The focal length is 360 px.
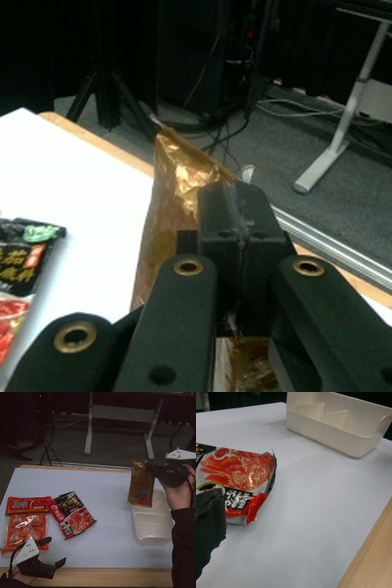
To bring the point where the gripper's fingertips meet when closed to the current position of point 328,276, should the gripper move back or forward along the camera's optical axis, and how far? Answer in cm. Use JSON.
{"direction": "back", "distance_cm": 4.2}

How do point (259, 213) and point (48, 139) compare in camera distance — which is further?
point (48, 139)

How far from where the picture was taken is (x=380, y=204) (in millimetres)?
1530

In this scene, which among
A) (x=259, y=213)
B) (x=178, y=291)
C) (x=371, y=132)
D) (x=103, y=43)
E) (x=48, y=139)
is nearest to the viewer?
(x=178, y=291)

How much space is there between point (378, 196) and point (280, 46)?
3.558 feet

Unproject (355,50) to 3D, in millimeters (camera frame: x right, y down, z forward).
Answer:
(844, -775, 1879)

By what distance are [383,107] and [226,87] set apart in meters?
0.709

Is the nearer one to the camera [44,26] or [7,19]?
[7,19]

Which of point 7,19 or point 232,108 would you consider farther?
point 232,108

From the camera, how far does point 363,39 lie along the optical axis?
183.1cm

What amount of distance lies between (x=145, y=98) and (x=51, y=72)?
1.354 ft

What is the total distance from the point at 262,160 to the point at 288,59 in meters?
0.818

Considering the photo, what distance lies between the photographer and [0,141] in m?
0.592

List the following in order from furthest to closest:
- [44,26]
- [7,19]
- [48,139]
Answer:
[44,26] > [7,19] > [48,139]

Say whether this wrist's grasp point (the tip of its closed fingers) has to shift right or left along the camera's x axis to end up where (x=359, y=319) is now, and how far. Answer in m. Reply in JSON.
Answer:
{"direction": "right", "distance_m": 0.020}

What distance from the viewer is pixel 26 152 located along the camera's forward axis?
0.576 metres

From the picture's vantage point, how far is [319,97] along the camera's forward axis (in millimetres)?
2150

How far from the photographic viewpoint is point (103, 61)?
1.542m

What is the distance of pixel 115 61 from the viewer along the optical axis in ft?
5.186

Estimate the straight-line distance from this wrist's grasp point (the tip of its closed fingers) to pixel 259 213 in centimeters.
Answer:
2.2

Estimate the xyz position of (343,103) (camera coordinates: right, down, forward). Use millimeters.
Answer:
(868, -542, 2088)

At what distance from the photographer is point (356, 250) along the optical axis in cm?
133.3

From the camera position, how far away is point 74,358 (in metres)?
0.053

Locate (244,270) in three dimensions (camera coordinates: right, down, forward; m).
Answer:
(0.011, 0.017, 0.081)

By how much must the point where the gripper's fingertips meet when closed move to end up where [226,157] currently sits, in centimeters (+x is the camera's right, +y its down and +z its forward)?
(13.6, -18.9, 158.2)

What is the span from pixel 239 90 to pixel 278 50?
500 mm

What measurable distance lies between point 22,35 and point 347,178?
4.829 ft
